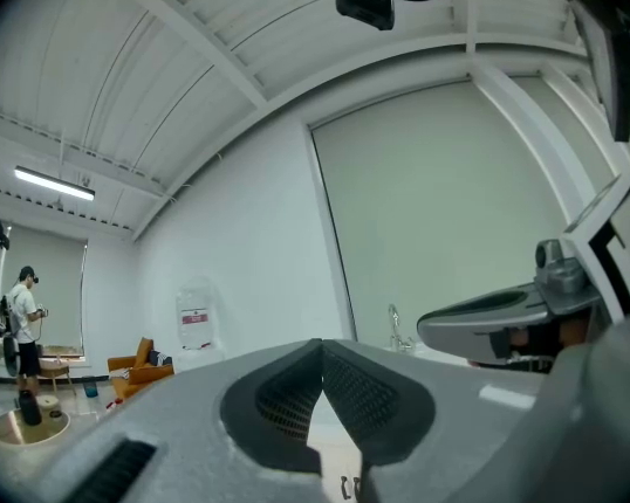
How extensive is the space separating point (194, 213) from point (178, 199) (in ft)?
2.489

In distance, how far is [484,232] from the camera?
2.545ft

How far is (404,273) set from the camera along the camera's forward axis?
936 mm

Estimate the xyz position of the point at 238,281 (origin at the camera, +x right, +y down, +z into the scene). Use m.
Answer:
(-0.560, 0.216, 1.226)

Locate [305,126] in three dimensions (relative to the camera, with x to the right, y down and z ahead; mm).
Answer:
(-94, -1101, 1377)

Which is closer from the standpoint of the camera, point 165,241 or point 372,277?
point 372,277

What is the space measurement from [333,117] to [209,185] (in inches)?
58.01

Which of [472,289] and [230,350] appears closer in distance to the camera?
[472,289]

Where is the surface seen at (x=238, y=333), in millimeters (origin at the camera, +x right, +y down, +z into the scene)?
(-548, 585, 1135)

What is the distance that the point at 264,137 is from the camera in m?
1.491

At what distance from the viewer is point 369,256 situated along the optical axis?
104.2 cm

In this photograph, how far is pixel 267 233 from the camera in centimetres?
118.7

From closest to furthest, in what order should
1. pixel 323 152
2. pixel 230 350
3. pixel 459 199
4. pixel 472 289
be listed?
1. pixel 472 289
2. pixel 459 199
3. pixel 230 350
4. pixel 323 152

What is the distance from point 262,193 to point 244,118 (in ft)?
2.771

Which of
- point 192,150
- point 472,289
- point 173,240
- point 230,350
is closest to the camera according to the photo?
point 472,289

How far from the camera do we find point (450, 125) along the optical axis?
0.948m

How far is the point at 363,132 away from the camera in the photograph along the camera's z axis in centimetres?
124.4

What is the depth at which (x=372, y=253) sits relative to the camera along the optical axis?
1.037 metres

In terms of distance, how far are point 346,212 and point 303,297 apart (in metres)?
0.627

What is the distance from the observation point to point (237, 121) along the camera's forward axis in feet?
4.719

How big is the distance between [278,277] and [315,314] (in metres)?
0.329

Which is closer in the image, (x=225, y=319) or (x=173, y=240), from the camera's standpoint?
(x=225, y=319)

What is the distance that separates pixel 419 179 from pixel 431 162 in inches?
6.65
